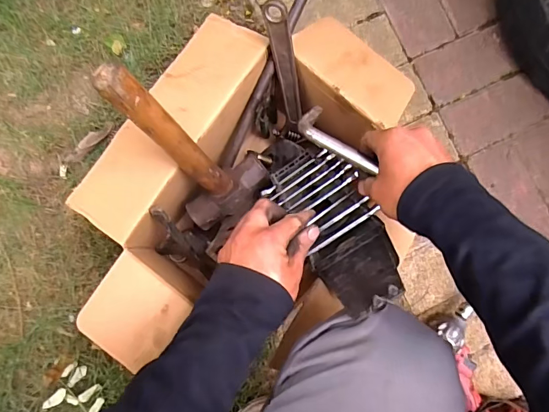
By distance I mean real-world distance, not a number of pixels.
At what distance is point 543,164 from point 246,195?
543mm

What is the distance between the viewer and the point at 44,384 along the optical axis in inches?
25.00

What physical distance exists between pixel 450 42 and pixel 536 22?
0.131m

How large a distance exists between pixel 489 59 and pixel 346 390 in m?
0.671

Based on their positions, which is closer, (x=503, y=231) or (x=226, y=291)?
(x=503, y=231)

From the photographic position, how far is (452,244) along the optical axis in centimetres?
31.7

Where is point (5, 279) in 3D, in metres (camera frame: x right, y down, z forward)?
(-0.423, 0.116, 0.642)

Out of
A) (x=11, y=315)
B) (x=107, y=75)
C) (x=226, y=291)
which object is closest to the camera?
(x=107, y=75)

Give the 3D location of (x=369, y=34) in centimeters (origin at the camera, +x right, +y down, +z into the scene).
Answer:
(16.7, -30.2, 72.2)

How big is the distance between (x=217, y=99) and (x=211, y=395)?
1.098 feet

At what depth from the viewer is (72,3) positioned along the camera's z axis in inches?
26.66

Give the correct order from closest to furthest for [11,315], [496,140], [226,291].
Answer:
1. [226,291]
2. [11,315]
3. [496,140]

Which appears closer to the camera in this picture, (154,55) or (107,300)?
(107,300)

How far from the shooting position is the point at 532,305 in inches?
10.76

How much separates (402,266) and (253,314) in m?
0.402

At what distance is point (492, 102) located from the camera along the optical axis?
725mm

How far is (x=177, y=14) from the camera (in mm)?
693

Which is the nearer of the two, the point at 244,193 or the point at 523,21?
the point at 244,193

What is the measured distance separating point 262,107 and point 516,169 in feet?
1.529

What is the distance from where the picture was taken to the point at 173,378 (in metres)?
0.333

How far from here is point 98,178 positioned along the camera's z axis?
498mm

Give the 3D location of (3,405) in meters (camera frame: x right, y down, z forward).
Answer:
(-0.407, 0.300, 0.614)

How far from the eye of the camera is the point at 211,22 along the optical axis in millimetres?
528
